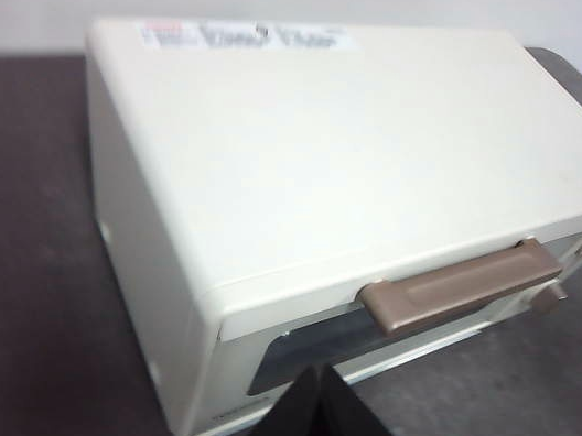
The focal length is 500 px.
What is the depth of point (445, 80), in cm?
37.3
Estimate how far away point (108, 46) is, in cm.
28.2
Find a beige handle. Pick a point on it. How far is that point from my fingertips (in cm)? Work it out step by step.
Where the fingertips would meet: pixel (324, 378), depth ≈ 12.3 cm
Beige handle: pixel (408, 304), depth ≈ 25.3 cm
Ahead = object depth - fingertip depth = 25.3 - 12.3 = 13.0 cm
Right of the fingertips ≈ 4.4 cm
Down from the fingertips ≈ -0.6 cm
Total distance = √(ahead² + right² + down²) = √(13.0² + 4.4² + (-0.6)²) = 13.7 cm
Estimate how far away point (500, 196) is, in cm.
30.7
